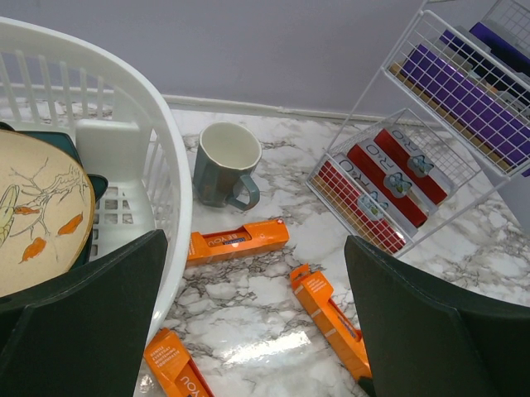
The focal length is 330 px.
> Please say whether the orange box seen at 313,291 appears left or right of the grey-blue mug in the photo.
Right.
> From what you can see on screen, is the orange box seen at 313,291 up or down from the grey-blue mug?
Down.
